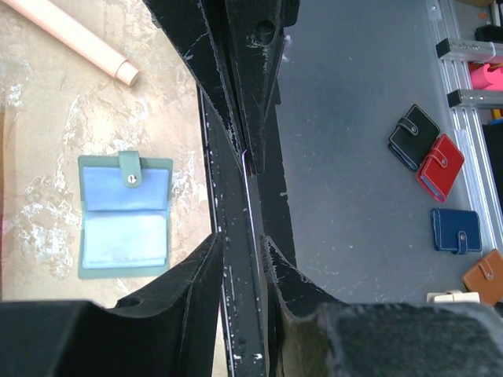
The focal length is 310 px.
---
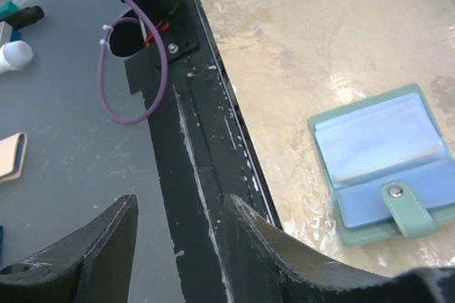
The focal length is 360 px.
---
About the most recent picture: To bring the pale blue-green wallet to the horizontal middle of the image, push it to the left.
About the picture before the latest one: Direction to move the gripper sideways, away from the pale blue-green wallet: right.
